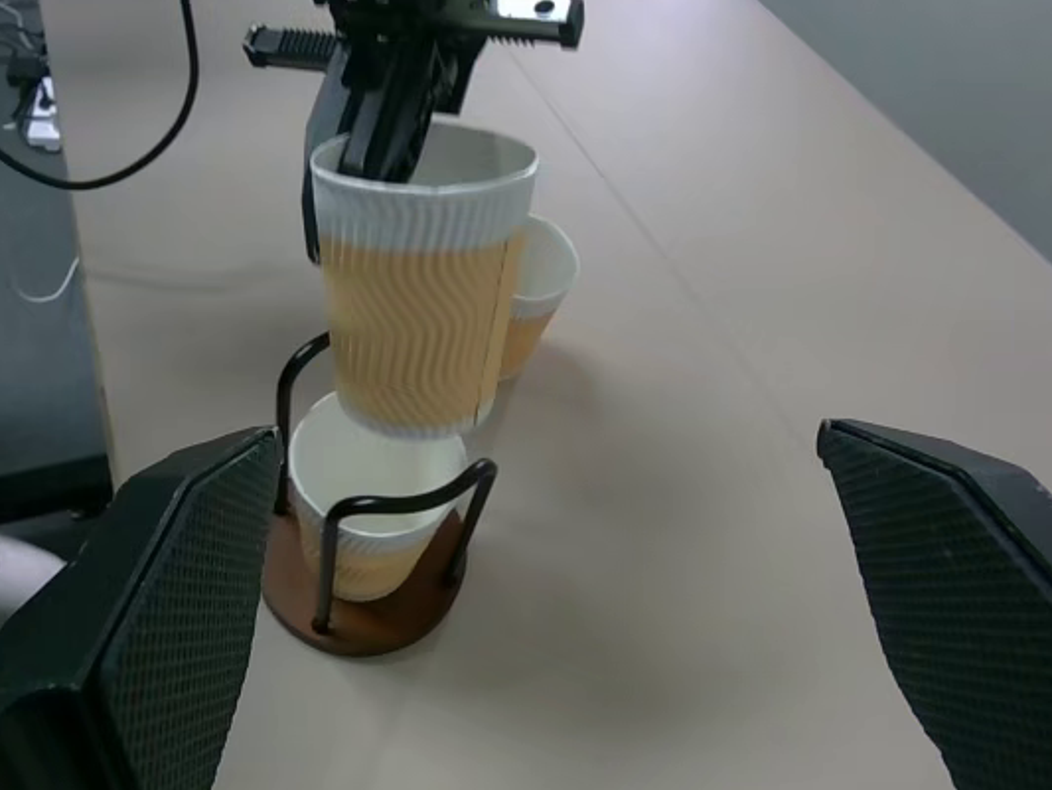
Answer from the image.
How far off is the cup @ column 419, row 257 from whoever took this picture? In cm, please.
21.9 cm
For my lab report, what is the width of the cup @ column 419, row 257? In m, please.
0.058 m
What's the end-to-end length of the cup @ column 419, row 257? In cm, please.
10.0 cm
